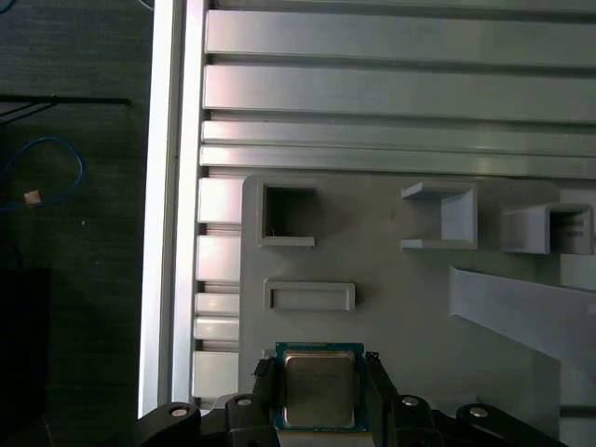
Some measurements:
200 cm — is the surface at (50, 76) closer than that to the camera? (Y/N)
Answer:
Y
10 cm — is the surface at (481, 138) closer than that to the camera? (Y/N)
Answer:
N
50 cm — is the surface at (4, 221) closer than that to the camera? (Y/N)
Answer:
N
22 cm — is the surface at (152, 413) closer than that to the camera? (Y/N)
Answer:
Y
10 cm — is the surface at (222, 201) closer than that to the camera? (Y/N)
Answer:
N
50 cm — is the surface at (113, 379) closer than that to the camera? (Y/N)
Answer:
N
